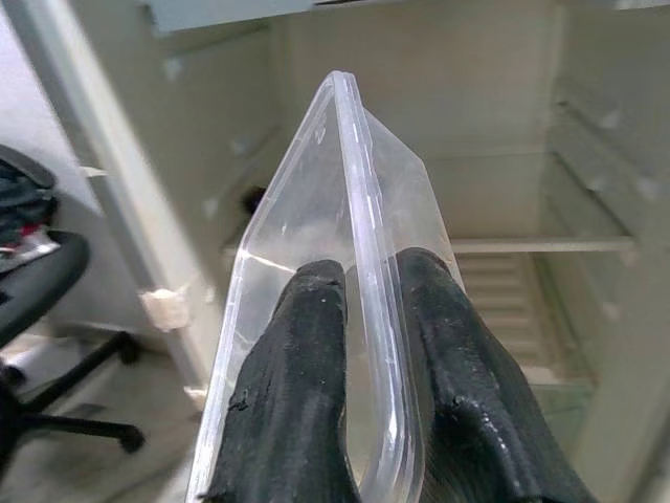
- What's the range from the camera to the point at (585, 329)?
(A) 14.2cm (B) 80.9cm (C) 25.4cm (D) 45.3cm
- (D) 45.3cm
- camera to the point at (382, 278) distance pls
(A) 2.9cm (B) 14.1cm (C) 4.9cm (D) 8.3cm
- (D) 8.3cm
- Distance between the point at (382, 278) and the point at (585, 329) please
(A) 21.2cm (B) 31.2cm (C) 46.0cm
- (C) 46.0cm
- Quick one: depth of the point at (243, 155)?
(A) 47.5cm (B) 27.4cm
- (A) 47.5cm
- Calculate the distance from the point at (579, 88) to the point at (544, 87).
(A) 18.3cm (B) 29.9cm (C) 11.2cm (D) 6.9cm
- (D) 6.9cm
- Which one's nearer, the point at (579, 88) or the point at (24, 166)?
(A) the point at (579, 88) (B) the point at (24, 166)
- (A) the point at (579, 88)
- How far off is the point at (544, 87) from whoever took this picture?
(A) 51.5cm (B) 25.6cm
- (A) 51.5cm
